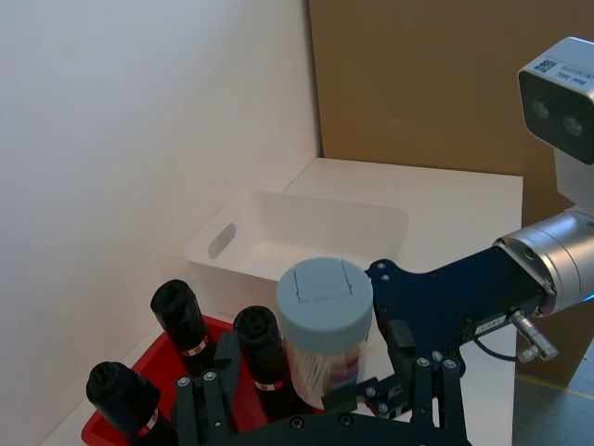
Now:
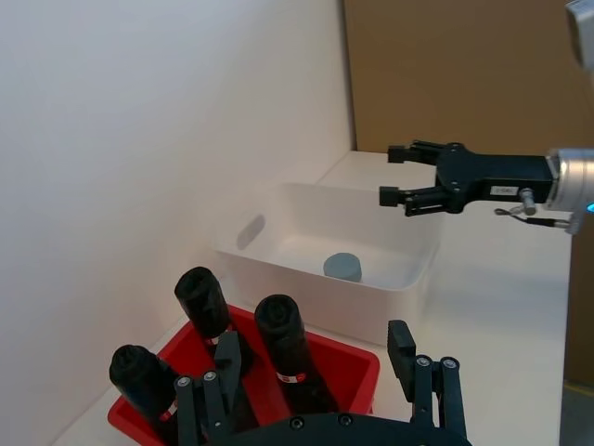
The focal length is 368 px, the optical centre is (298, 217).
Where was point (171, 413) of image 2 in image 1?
[149, 427]
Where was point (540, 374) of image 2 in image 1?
[496, 369]
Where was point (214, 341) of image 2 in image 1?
[191, 352]
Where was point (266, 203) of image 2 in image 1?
[237, 212]
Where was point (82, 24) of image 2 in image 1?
[48, 36]
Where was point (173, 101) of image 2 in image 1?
[142, 113]
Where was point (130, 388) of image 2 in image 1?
[108, 406]
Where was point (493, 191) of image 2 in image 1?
moved
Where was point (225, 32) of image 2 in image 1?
[194, 43]
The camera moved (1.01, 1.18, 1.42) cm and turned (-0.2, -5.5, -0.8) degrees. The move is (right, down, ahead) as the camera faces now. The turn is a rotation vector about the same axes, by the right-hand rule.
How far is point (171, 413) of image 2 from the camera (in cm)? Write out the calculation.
Match in image 1: (149, 427)
Lens distortion: small
Corrected for the turn = (149, 427) rotated by (0.2, 5.5, 0.8) degrees = (186, 417)
Parallax in x = 186 - 171 = 15 px
Pixels from centre = 186 - 298 = -112 px
Depth = (focal length · move right - pixels from centre · move ahead) / parallax = (368 · 1.01 - (-112) · 1.42) / 15 = (371.68 - (-159.04)) / 15 = 530.72 / 15 = 35.4 cm
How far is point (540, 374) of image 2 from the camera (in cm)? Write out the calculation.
Match in image 1: (496, 369)
Lens distortion: small
Corrected for the turn = (496, 369) rotated by (0.2, 5.5, 0.8) degrees = (542, 380)
Parallax in y = 380 - 374 = 6 px, too small to triangulate
Depth ≈ 40.7 cm
